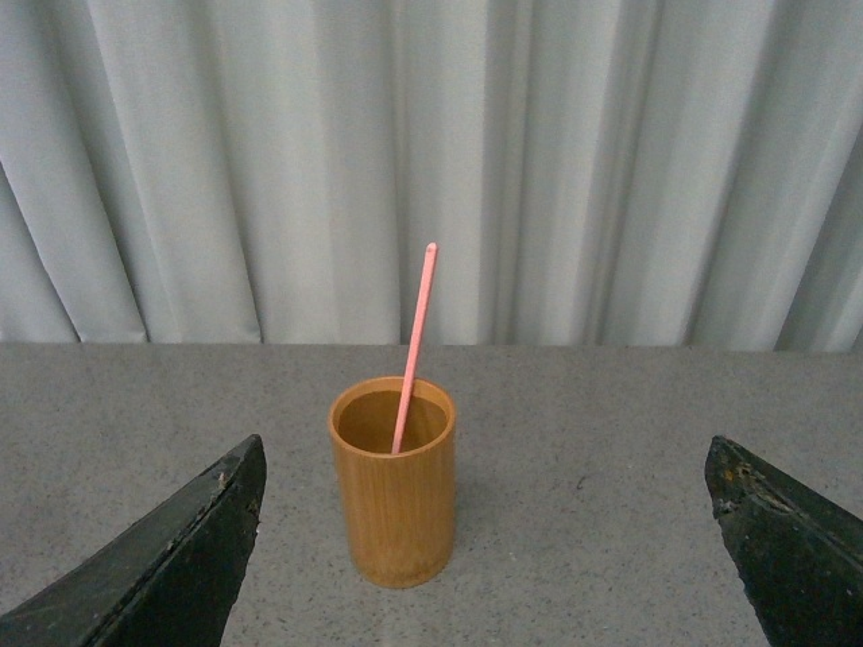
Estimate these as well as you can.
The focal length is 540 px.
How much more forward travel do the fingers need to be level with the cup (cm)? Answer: 15.8
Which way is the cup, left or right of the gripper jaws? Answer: left
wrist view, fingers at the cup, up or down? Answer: down
